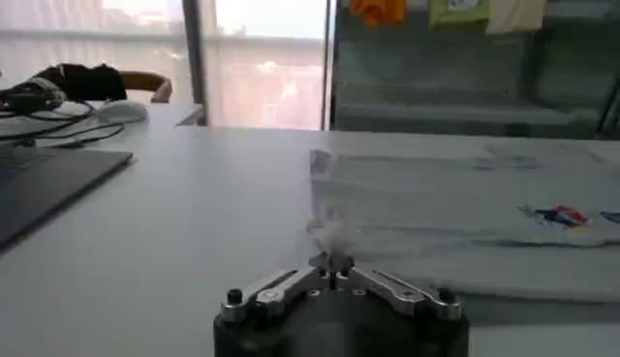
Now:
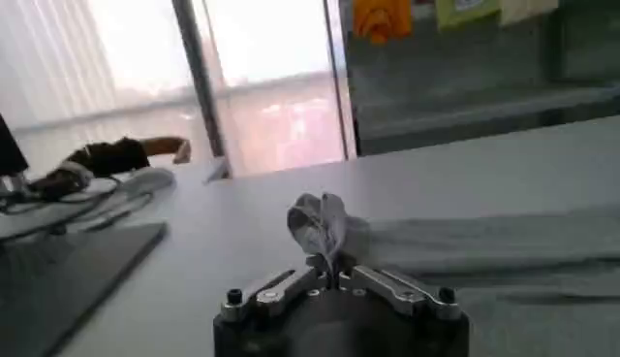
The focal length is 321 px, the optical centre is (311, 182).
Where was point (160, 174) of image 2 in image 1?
[135, 108]
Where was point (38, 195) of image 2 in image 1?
[7, 105]
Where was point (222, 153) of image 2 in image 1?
[202, 100]
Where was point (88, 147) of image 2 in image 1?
[63, 67]
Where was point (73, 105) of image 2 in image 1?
[51, 17]
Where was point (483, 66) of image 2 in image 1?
[467, 68]
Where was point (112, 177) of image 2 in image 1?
[86, 102]
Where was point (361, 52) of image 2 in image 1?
[356, 29]
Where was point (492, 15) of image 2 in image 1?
[481, 21]
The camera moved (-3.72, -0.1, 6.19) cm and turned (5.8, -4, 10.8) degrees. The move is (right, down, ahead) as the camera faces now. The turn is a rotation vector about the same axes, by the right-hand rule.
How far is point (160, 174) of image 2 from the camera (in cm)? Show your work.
Match in image 1: (135, 108)
Lens distortion: small
Corrected for the turn = (135, 108) rotated by (-5.8, 4, -10.8) degrees = (158, 174)
Parallax in x = 158 - 160 = -2 px, too small to triangulate
Depth ≈ 66.4 cm
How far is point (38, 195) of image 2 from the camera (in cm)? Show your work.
Match in image 1: (7, 105)
Lens distortion: small
Corrected for the turn = (7, 105) rotated by (-5.8, 4, -10.8) degrees = (44, 194)
Parallax in x = 44 - 38 = 6 px, too small to triangulate
Depth ≈ 65.8 cm
